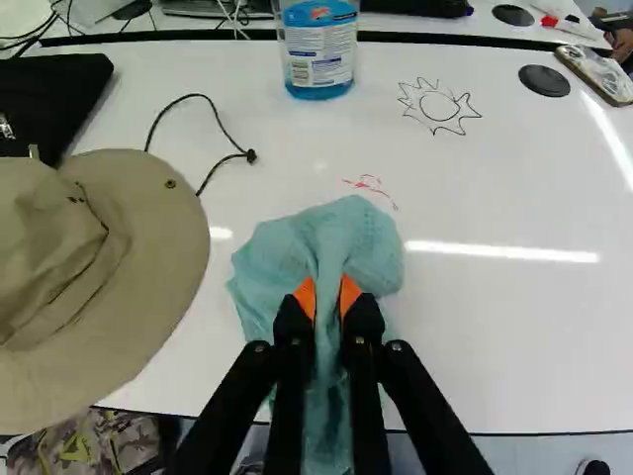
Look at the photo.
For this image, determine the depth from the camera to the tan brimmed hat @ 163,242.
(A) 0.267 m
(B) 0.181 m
(A)
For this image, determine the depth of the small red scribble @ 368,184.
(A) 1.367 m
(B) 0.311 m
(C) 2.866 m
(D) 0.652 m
(B)
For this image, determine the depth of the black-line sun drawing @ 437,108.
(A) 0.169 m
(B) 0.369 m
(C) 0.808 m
(B)
